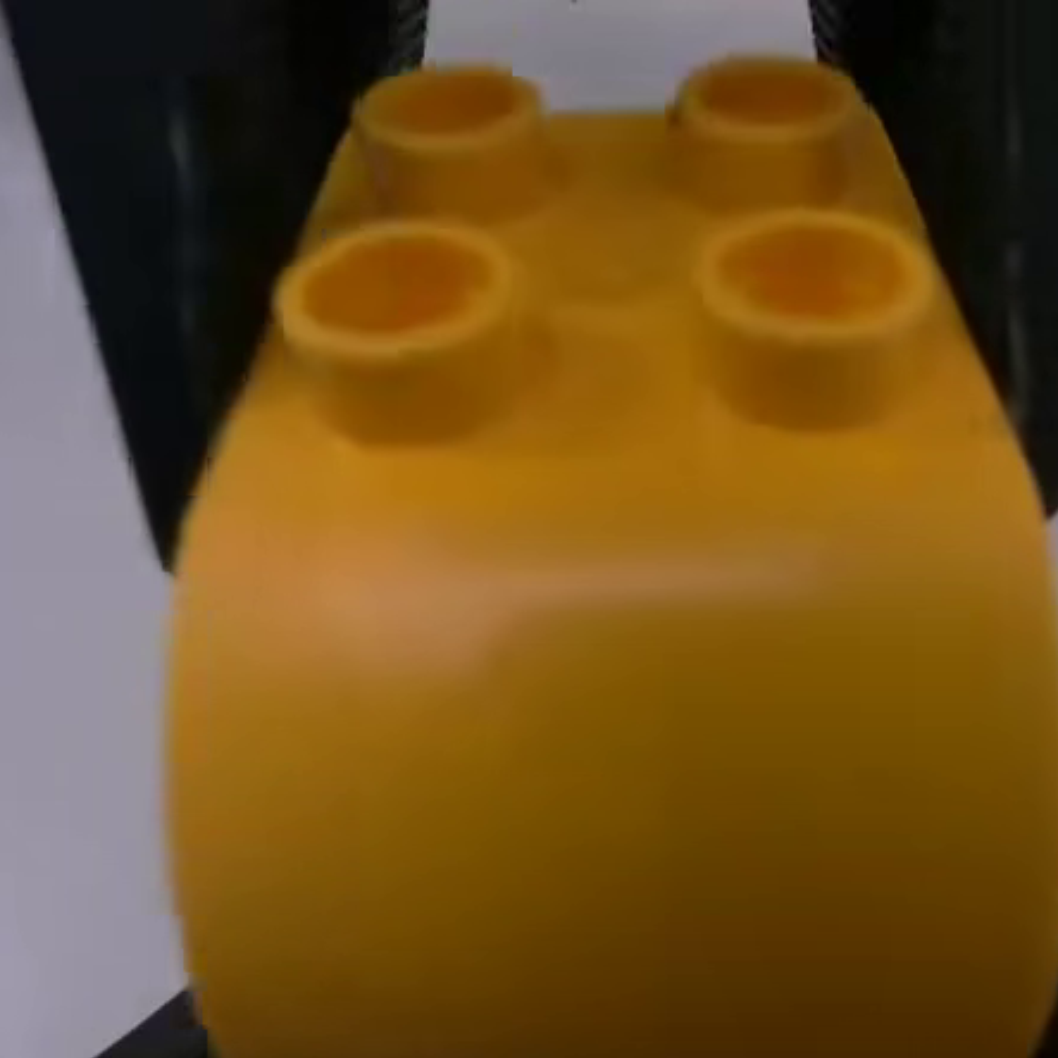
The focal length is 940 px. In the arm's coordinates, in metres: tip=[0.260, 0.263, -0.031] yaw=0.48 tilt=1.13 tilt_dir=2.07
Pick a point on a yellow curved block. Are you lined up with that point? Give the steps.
Yellow curved block: pixel (620, 808)
Where the gripper would land, going straight down: (674, 925)
Offset right in the picture ≈ 0.000 m
Offset up in the picture ≈ -0.017 m, ignoring height (the point only appears above the landing spot because of the viewpoint)
Picture right, in the arm's axes = (cos(yaw), sin(yaw)) = (cos(0.48), sin(0.48)) = (0.887, 0.462)
Picture up, in the arm's axes = (-sin(yaw), cos(yaw)) = (-0.462, 0.887)
Move = offset right * picture right + offset up * picture up = 0.000 * (0.887, 0.462) + (-0.017) * (-0.462, 0.887) = (0.008, -0.015) m
Target = tip + move = (0.260, 0.263) + (0.008, -0.015) = (0.268, 0.248) m
Length of the move = sqrt(0.008^2 + (-0.015)^2) = 0.017 m
Lined up (within 0.02 m)? 0.017 < 0.02, so yes
